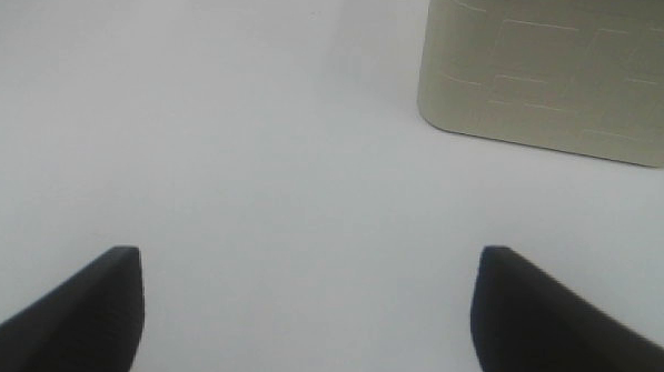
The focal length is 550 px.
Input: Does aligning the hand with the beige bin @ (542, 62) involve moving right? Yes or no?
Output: Yes.
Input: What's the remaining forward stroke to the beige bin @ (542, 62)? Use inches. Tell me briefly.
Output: Approx. 11.0 in.
